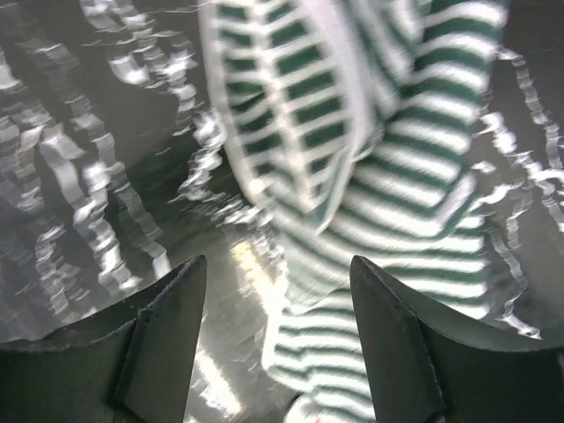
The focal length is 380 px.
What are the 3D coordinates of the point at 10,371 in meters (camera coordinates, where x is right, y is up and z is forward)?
(-0.033, -0.020, 0.045)

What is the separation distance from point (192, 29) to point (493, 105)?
0.206 meters

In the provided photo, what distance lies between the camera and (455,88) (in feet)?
0.636

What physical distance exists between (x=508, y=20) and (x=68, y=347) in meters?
0.272

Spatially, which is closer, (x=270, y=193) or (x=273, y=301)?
(x=270, y=193)

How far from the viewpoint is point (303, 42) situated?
220 millimetres

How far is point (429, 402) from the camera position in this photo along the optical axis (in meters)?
0.070

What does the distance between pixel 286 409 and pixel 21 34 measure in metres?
0.369

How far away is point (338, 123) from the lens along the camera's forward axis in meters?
0.231

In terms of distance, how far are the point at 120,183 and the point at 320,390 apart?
22.5 centimetres

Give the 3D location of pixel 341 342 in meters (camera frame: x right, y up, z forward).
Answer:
(0.043, -0.095, 0.269)

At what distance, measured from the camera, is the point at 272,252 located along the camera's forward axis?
0.942 ft

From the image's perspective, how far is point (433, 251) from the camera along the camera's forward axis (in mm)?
253

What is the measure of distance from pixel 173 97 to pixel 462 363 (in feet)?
0.864

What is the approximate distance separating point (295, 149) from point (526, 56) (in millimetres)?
151

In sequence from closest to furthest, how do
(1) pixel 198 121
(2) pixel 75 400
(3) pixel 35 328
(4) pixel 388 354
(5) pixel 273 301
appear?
(2) pixel 75 400 < (4) pixel 388 354 < (1) pixel 198 121 < (5) pixel 273 301 < (3) pixel 35 328

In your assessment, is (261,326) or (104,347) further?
(261,326)

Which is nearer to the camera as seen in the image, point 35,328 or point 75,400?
point 75,400

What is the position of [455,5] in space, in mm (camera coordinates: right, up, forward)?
(92, 109, 197)

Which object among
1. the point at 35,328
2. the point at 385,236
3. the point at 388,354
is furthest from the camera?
the point at 35,328

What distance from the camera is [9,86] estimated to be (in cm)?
29.6

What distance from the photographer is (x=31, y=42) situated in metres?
0.284

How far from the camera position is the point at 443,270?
0.253 m
